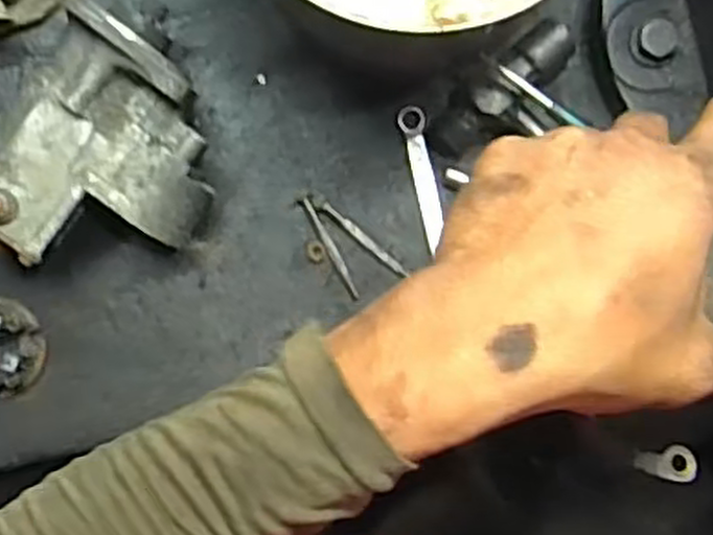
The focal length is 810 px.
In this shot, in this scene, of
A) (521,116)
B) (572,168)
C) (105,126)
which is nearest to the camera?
(572,168)

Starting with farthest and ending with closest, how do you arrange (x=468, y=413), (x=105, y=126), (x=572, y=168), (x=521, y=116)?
(x=521, y=116) → (x=105, y=126) → (x=572, y=168) → (x=468, y=413)

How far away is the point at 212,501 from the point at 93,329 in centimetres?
37.5

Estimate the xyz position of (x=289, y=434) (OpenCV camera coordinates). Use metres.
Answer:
(-0.021, 0.051, 0.248)

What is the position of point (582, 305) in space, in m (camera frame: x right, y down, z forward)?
(0.067, 0.011, 0.242)

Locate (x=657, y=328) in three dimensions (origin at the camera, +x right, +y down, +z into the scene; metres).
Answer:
(0.092, 0.019, 0.252)

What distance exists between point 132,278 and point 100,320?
0.040m

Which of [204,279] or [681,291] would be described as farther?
[204,279]

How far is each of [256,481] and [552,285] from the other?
0.108 meters

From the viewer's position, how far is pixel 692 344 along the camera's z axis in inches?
10.48

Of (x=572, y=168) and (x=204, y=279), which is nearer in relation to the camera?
(x=572, y=168)

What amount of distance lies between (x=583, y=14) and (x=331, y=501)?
0.440m

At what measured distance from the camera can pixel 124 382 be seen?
59.3 cm

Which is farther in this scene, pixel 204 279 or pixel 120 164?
pixel 204 279

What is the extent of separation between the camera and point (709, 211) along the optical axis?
25.8 centimetres

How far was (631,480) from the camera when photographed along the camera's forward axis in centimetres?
138.8

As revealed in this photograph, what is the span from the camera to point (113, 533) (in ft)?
0.828

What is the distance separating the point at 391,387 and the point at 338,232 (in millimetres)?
341

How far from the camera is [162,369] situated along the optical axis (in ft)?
1.936

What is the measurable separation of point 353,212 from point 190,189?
0.398ft

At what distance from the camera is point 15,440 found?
1.935ft

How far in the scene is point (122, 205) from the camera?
50.1 centimetres

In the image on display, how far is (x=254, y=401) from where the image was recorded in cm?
26.0
